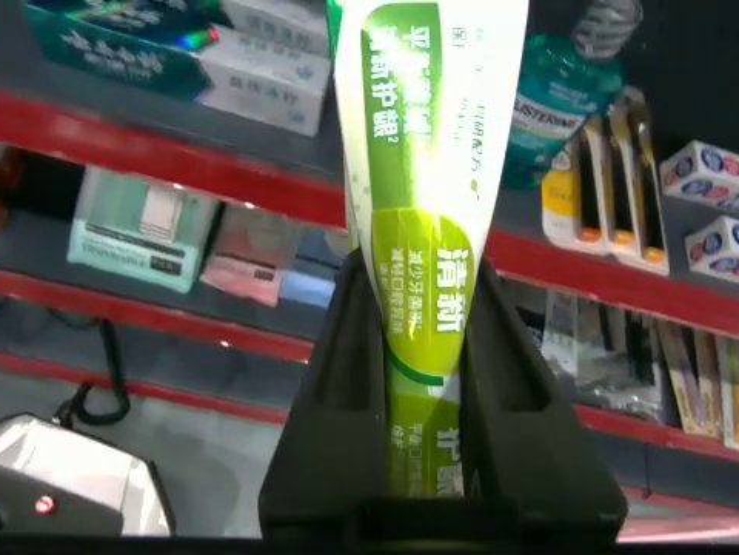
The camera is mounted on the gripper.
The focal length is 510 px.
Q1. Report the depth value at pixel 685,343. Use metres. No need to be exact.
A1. 0.94 m.

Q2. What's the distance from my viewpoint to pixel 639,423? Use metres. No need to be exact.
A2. That's 0.87 m.

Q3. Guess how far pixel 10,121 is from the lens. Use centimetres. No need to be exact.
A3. It's about 38 cm away.

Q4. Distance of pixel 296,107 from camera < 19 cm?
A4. no

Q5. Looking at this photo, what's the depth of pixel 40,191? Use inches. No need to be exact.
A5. The depth is 30 in.

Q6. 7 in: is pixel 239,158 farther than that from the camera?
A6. yes

